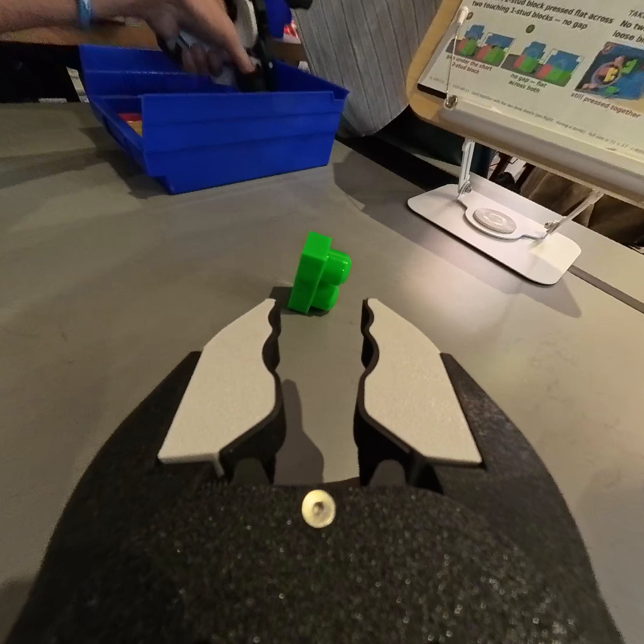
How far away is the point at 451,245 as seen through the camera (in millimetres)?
358

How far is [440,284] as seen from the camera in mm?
302

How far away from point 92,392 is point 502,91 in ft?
1.45

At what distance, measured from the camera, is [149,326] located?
0.21 meters

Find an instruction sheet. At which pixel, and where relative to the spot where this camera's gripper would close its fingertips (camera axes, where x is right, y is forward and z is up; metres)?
(540,59), offset (0.206, 0.111, 0.238)

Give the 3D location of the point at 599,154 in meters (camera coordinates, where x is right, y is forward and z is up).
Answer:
(0.236, 0.229, 0.142)

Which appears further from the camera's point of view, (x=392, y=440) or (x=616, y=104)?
(x=616, y=104)

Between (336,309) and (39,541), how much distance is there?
22.7 cm

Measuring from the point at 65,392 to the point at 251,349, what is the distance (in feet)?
0.54

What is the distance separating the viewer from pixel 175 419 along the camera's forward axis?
0.07 metres

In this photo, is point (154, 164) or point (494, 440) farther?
point (154, 164)

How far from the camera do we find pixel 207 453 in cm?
6.2

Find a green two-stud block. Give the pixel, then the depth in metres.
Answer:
(313,275), 0.210 metres

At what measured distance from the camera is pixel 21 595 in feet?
0.39

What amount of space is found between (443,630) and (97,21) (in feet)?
2.62

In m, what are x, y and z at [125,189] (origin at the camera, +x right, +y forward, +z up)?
(-0.241, 0.331, 0.163)

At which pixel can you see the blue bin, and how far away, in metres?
(237,139), 0.335 metres

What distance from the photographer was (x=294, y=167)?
422 mm

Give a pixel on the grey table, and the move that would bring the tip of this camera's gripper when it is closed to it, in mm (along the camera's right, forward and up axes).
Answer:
(104,331), offset (-164, 61, -17)

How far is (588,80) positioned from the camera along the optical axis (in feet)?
0.79

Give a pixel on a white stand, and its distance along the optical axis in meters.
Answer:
(494, 226), 0.382 meters

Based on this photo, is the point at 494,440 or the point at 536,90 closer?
the point at 494,440
